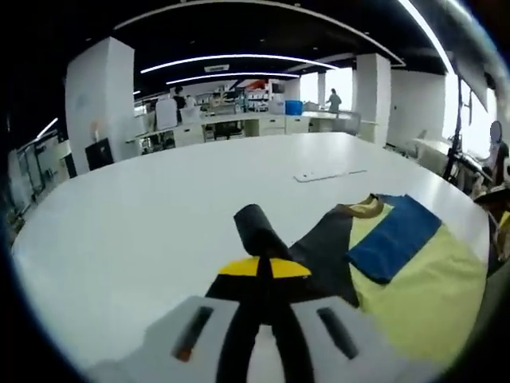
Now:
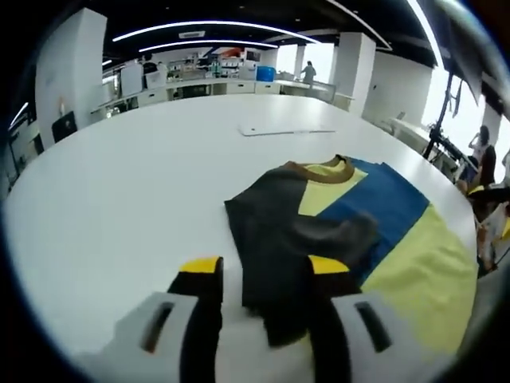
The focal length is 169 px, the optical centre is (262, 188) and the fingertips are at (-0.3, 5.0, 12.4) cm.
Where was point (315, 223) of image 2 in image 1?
[358, 250]
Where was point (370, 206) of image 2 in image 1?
[395, 231]
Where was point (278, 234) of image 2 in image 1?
[332, 264]
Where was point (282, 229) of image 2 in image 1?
[336, 258]
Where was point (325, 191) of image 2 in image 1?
[365, 225]
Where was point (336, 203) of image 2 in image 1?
[372, 232]
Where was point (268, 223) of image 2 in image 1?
[325, 255]
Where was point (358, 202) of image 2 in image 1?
[387, 229]
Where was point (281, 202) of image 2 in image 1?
[337, 235]
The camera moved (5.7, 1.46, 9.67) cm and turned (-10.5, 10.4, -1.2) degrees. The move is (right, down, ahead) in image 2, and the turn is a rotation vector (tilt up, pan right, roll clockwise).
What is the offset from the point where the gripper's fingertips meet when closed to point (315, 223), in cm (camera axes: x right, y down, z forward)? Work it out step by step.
Same point in image 1: (358, 250)
Lens distortion: too large to triangulate
Estimated depth ~ 17.2 cm
Right of the camera ~ 5.7 cm
Down from the camera ~ 3.7 cm
Offset = (right, down, depth) - fingertips = (5.7, 3.7, 17.2) - (-0.3, 5.0, 12.4) = (6.0, -1.3, 4.8) cm
Between the fingers? no
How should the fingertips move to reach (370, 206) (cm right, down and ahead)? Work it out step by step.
Same point in image 1: (395, 231)
Lens distortion: too large to triangulate
Estimated depth ~ 20.2 cm
Right of the camera ~ 15.2 cm
Down from the camera ~ 2.5 cm
Offset = (right, down, depth) - fingertips = (15.2, 2.5, 20.2) - (-0.3, 5.0, 12.4) = (15.5, -2.5, 7.8) cm
Between the fingers? no
